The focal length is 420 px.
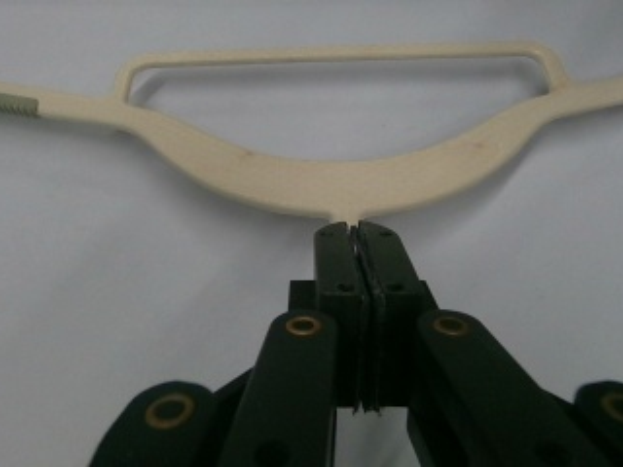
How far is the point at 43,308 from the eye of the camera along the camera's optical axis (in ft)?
0.426

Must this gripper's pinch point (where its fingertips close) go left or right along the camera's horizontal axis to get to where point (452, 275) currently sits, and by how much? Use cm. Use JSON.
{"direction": "right", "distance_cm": 3.4}

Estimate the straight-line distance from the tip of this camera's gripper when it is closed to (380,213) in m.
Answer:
0.016

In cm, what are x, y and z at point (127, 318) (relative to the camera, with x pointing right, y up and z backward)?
(-5.6, -2.6, -12.8)

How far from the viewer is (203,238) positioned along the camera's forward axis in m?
0.137

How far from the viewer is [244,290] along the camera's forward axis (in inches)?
5.12

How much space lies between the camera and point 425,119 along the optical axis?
152mm

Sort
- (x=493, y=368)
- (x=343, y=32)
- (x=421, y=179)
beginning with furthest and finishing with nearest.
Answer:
1. (x=343, y=32)
2. (x=421, y=179)
3. (x=493, y=368)

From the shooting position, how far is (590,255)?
0.131 meters

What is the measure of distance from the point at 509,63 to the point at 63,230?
0.171m

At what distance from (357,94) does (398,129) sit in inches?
0.84

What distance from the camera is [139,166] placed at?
0.486 ft

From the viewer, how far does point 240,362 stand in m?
0.122

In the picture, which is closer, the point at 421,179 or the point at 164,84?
the point at 421,179

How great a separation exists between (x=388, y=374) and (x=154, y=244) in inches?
3.57

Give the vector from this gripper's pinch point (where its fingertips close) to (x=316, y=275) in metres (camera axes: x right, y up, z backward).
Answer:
(-0.008, -0.001, 0.029)

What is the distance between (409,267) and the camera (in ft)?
0.273

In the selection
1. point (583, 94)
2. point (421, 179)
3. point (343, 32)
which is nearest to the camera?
point (421, 179)

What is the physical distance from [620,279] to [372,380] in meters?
0.096

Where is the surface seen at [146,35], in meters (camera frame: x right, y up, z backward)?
(-0.067, 0.081, -0.171)

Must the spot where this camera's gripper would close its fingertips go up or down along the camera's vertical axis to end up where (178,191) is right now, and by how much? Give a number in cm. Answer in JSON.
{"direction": "up", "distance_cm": 2.2}

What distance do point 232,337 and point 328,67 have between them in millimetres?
106

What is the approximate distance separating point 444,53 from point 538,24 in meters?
0.043

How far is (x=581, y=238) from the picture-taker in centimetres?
13.3

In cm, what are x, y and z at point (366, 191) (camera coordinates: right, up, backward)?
(1.5, 1.1, -11.6)

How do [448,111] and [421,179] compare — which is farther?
[448,111]
